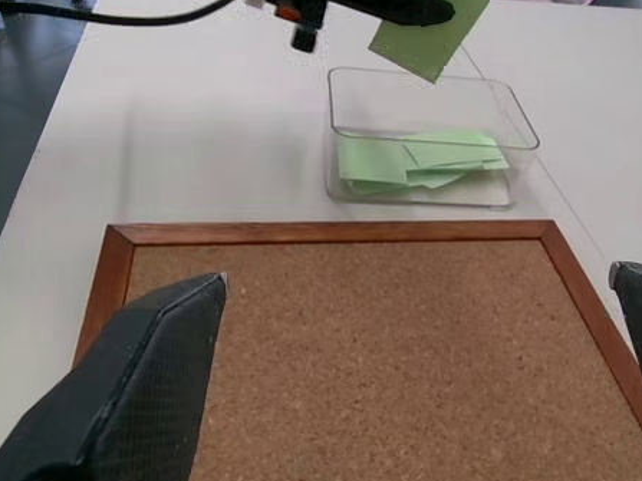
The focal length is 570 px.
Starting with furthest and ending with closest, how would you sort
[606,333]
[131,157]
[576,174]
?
[576,174]
[131,157]
[606,333]

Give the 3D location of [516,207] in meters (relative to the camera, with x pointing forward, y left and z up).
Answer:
(0.409, -0.145, 0.024)

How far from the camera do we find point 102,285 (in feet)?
1.02

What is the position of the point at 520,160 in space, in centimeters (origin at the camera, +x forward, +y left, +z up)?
(39.8, -14.5, 5.8)

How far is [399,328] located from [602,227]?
0.648 feet

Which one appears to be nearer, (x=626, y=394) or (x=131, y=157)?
(x=626, y=394)

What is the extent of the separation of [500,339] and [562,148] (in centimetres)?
24.4

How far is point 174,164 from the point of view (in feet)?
1.33

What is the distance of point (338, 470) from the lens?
0.813 feet

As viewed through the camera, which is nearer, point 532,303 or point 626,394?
point 626,394

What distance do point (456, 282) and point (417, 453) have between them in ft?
0.38

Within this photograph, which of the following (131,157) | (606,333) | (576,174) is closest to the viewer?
(606,333)

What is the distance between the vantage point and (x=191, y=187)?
38.8 centimetres

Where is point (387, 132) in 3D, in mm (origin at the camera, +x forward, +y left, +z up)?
(459, -54, 88)

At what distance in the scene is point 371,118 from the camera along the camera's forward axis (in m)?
0.47

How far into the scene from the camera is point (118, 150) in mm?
414

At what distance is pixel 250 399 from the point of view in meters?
0.27

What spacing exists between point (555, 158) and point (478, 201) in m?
0.11

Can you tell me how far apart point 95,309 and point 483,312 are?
8.31 inches

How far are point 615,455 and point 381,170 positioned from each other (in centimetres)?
22.7

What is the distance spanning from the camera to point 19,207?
359 mm

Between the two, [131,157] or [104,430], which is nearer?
[104,430]

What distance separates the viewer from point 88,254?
0.34m
